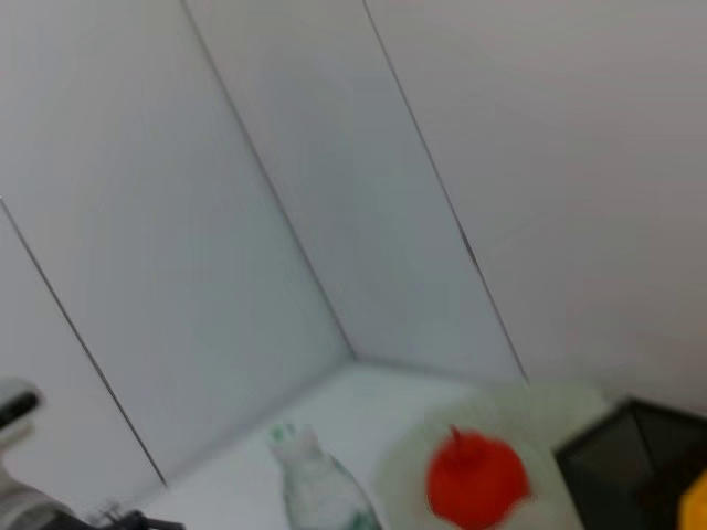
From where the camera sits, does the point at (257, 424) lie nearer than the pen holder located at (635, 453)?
No
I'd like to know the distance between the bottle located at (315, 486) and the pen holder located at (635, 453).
214 millimetres
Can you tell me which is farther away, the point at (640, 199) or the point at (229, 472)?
The point at (229, 472)
